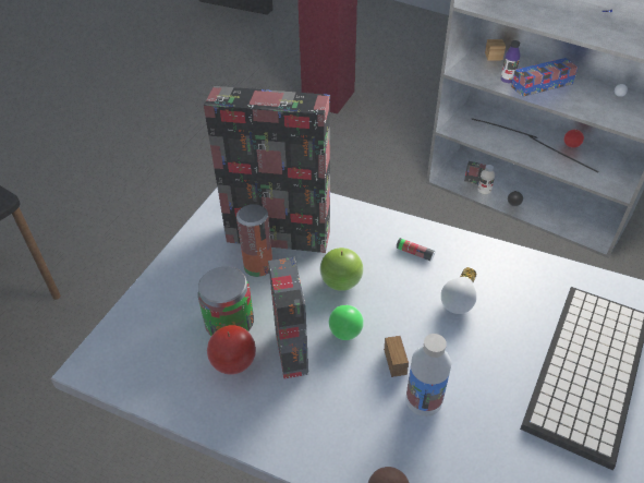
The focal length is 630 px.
the block near (396, 355) depth ... 37.9 inches.
further back: the box near (289, 316) or the can near (254, 239) ... The can.
measured depth of the keyboard near (588, 377) ... 37.4 inches.
measured depth of point (606, 396) ... 36.6 inches.
point (597, 20) vs point (425, 411) nearer ... Point (425, 411).
point (469, 286) z distance from camera ... 40.6 inches.
